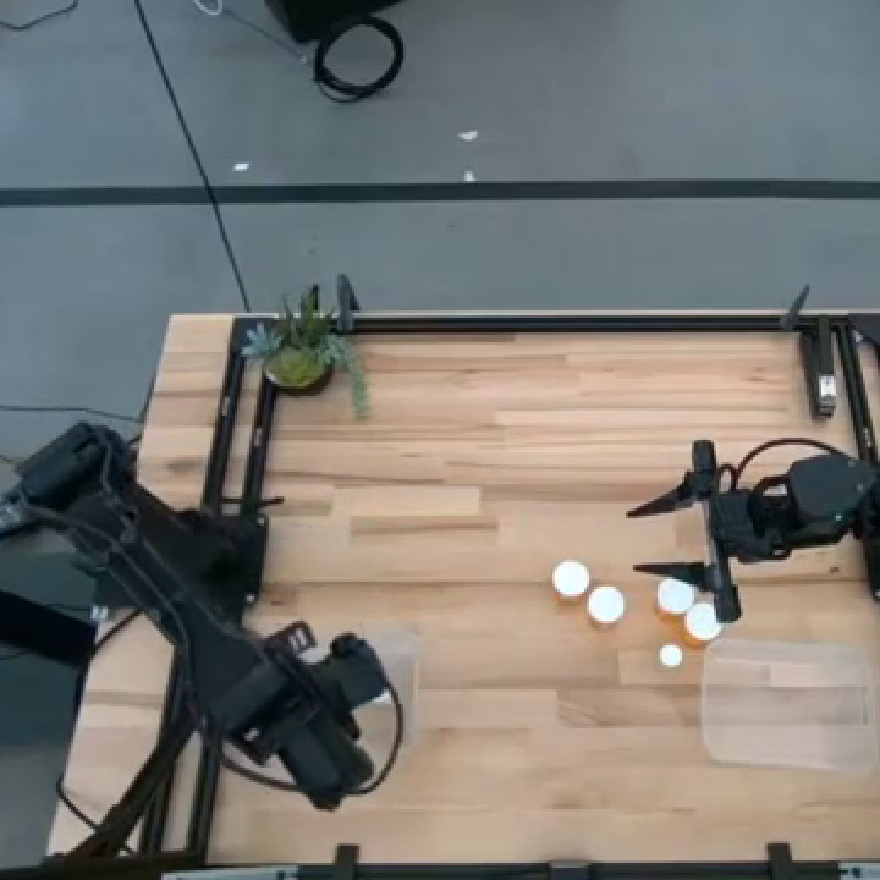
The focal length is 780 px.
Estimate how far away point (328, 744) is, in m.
0.667
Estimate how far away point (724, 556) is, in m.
0.780
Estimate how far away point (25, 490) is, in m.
0.660
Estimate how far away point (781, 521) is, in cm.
76.0
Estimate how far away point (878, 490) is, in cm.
76.0
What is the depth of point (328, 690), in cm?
76.1
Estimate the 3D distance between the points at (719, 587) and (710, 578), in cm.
2.1
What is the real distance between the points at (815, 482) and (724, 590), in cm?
13.7
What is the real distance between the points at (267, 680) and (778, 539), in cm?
47.7
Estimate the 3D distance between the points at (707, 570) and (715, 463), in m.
0.108
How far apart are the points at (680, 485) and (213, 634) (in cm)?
44.9
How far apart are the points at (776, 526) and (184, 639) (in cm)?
53.6
